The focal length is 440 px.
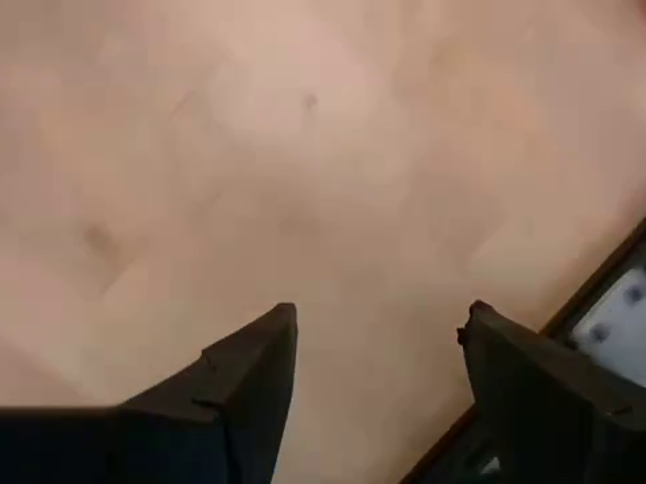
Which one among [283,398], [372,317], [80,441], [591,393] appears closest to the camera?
[80,441]

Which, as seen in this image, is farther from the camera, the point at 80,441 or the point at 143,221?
the point at 143,221

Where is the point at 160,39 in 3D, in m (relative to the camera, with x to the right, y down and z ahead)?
(-0.080, -0.101, 0.220)

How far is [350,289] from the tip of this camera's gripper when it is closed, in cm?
13.4

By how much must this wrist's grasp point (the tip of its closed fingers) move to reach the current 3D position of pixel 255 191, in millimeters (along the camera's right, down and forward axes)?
(-51, -46, 124)

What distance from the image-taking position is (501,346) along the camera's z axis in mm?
83

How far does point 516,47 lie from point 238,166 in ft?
0.535

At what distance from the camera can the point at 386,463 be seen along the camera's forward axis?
0.839ft

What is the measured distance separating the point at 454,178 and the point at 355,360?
4.59 inches

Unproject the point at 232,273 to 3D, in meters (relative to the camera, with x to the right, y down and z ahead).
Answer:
(-0.048, 0.017, 0.236)

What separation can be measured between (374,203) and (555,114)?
11.4 centimetres

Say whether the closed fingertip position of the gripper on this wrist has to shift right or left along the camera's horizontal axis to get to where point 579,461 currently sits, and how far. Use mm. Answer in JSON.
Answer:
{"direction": "right", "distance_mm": 22}

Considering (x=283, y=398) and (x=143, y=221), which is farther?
(x=143, y=221)

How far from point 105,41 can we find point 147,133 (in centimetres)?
4.8

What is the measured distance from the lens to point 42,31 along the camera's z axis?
0.708 feet

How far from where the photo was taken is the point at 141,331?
0.237 meters

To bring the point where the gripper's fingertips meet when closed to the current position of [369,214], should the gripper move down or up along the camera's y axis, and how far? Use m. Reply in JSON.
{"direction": "up", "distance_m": 0.034}

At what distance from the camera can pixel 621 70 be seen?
23.7 cm

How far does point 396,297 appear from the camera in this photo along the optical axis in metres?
0.244

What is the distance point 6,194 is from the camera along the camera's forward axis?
0.734 feet

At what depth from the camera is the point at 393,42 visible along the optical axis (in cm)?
22.7

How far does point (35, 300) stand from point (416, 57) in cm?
23.7

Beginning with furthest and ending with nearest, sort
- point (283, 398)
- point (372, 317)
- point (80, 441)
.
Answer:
point (372, 317) → point (283, 398) → point (80, 441)

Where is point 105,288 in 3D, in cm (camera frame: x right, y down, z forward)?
(-11.4, 2.4, 23.3)

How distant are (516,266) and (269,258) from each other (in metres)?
0.141

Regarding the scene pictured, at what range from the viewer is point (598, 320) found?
9.13 inches

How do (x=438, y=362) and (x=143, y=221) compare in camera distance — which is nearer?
(x=143, y=221)
